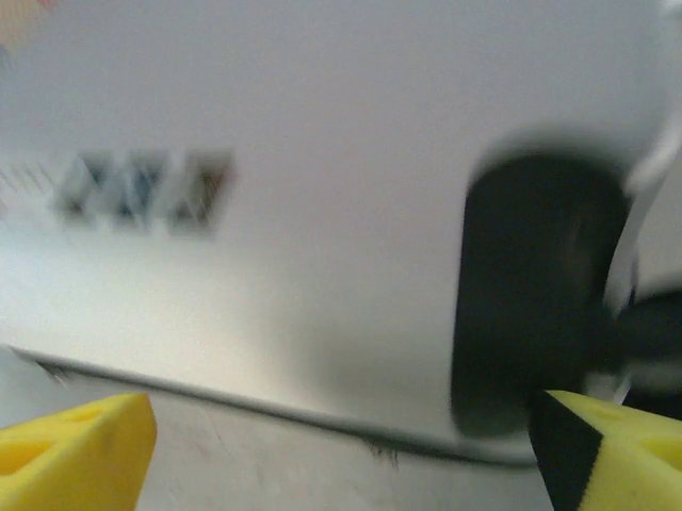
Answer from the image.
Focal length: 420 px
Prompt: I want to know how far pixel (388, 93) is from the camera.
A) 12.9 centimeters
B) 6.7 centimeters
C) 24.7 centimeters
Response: A

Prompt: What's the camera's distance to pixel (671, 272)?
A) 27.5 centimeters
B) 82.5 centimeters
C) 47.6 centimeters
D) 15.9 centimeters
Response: A

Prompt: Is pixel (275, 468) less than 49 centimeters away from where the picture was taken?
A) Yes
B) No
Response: A

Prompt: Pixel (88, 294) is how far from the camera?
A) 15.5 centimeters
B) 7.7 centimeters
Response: A

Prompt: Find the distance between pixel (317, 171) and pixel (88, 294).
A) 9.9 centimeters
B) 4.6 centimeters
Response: A

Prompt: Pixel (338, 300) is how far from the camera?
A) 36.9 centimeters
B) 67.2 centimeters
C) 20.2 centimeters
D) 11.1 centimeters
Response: D

